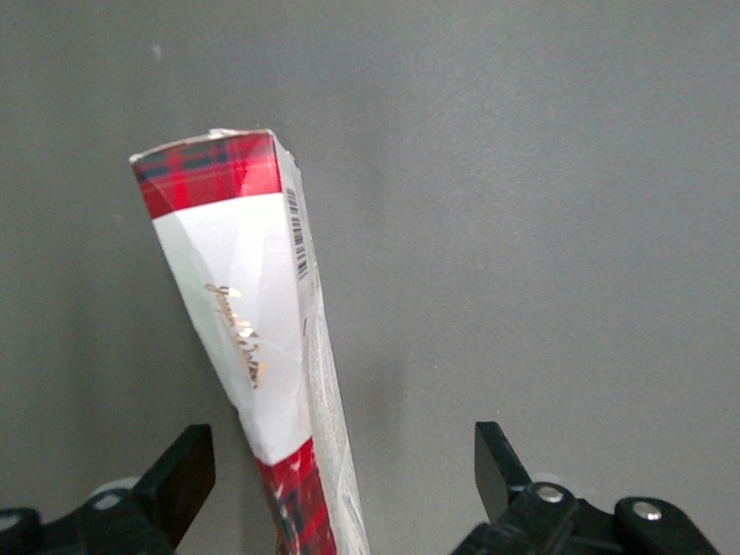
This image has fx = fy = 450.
true distance the spot at pixel (178,375) to the spot at pixel (407,342)	12 cm
the spot at pixel (148,466) z-depth	24 cm
distant one of the spot at pixel (394,187), the spot at pixel (148,204)	The spot at pixel (394,187)
deeper object, the spot at pixel (101,407) vs the spot at pixel (207,451)	The spot at pixel (101,407)
the spot at pixel (407,342) camera depth	24 cm
the spot at pixel (178,375) depth estimate	23 cm
the spot at pixel (148,204)–the spot at pixel (394,187) distance	13 cm
Euclidean the spot at pixel (101,407)–the spot at pixel (207,451)	13 cm
